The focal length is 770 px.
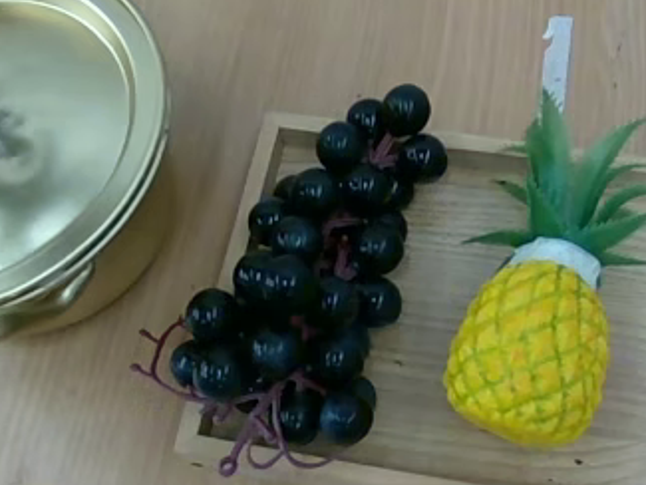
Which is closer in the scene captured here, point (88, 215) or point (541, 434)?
point (541, 434)

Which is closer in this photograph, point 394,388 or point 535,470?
point 535,470

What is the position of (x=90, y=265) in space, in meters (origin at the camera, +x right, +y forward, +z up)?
(-0.087, 0.301, -0.009)

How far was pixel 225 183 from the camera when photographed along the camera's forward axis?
0.381m

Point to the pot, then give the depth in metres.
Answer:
(48, 265), 0.290 metres

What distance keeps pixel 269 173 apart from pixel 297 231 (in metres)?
0.058

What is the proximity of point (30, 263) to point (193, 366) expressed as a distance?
0.070 m

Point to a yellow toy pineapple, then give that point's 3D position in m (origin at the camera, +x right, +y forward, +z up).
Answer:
(533,346), at (0.072, 0.255, -0.035)

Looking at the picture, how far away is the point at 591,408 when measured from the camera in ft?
0.849

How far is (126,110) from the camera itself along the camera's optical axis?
0.321 m

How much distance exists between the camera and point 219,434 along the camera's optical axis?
1.025ft

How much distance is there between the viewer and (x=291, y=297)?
0.277 meters

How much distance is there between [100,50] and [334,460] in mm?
195

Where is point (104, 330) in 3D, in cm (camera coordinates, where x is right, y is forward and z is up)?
(-9.8, 35.6, -4.1)

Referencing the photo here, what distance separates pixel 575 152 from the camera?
1.176 feet

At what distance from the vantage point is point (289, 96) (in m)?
0.398

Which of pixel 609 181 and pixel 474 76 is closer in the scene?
pixel 609 181

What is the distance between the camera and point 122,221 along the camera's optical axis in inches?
11.72

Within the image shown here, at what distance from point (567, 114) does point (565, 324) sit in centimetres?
14.7
